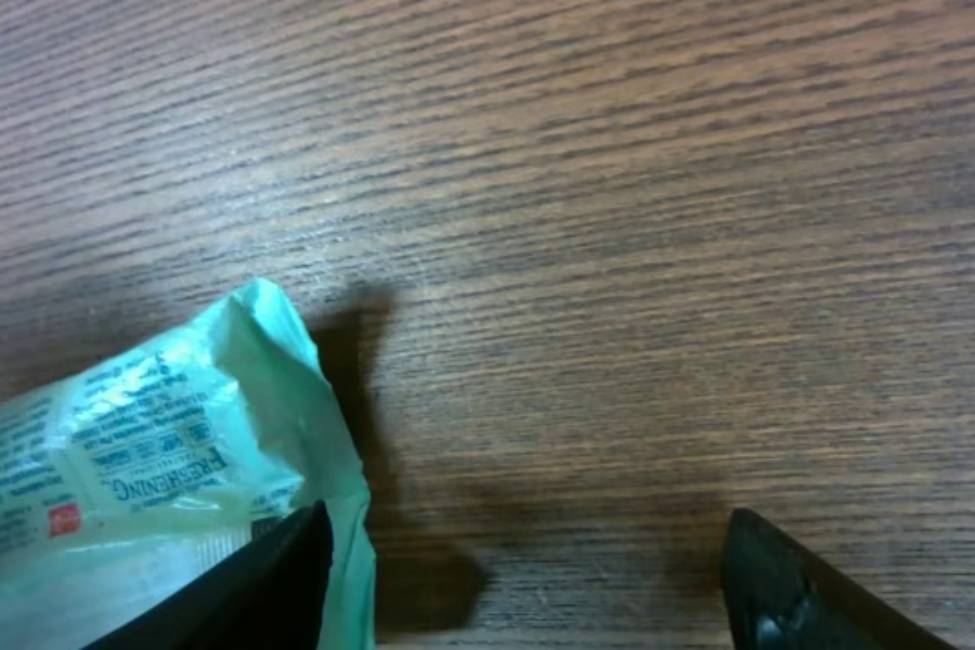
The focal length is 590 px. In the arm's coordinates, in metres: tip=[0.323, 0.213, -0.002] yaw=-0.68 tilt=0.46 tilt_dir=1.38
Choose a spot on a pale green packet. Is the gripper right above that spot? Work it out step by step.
Pale green packet: at (121, 470)
Spot straight below the gripper: (540, 513)
Error right in the image: about -0.064 m
Error up in the image: about 0.010 m
Image right, in the arm's axes = (cos(yaw), sin(yaw)) = (cos(-0.68), sin(-0.68)) = (0.778, -0.629)
Image up, in the arm's axes = (-sin(yaw), cos(yaw)) = (0.629, 0.778)
Move = error right * image right + error up * image up = -0.064 * (0.778, -0.629) + 0.010 * (0.629, 0.778) = (-0.044, 0.048) m
Target = tip + move = (0.323, 0.213) + (-0.044, 0.048) = (0.279, 0.261) m
Length of the move = sqrt((-0.044)^2 + 0.048^2) = 0.065 m
Lined up (within 0.02 m)? 0.065 >= 0.02, so no
